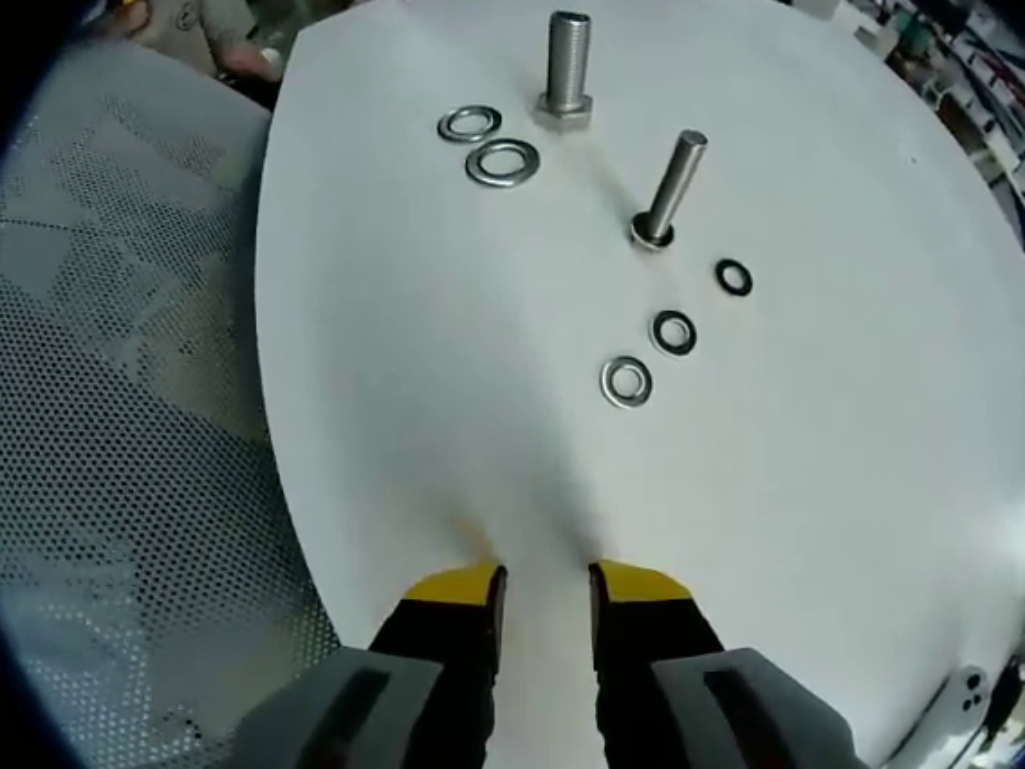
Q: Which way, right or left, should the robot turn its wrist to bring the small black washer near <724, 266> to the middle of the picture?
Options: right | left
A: right
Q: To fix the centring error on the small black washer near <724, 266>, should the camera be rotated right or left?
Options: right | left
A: right
